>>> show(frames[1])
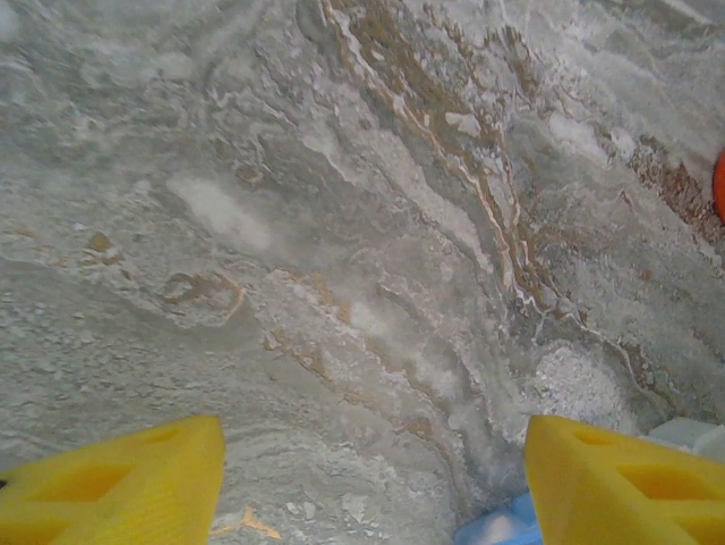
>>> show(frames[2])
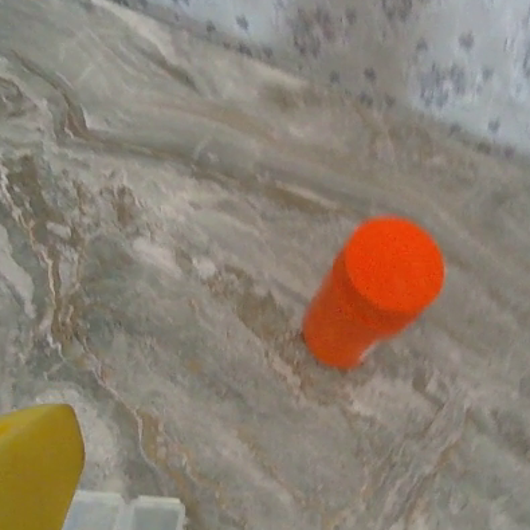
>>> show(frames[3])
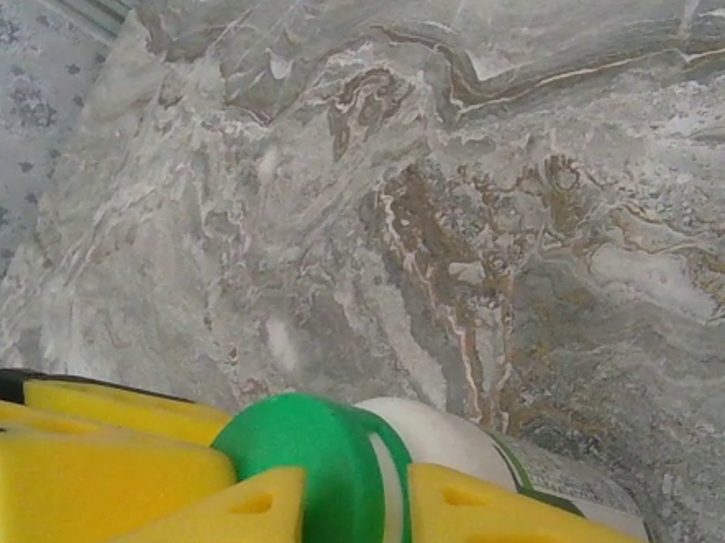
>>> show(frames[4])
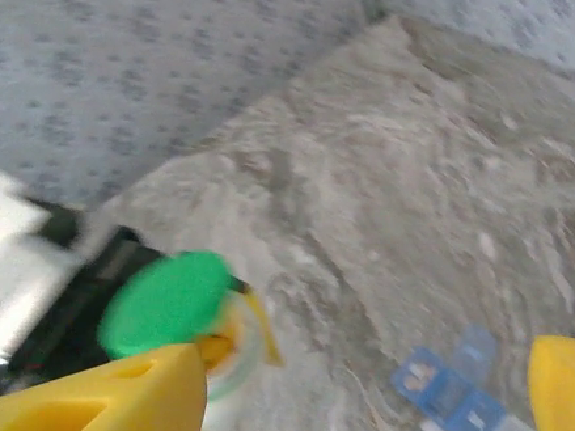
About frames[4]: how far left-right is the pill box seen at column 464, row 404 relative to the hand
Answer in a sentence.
My estimate is 7.8 cm right.
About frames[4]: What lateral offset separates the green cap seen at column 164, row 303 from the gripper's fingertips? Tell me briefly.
Looks like 5.8 cm left.
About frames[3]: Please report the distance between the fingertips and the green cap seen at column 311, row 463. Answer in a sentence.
Distance is 0.9 cm.
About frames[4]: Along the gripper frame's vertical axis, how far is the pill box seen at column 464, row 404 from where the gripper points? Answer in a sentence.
Move 25.1 cm down.
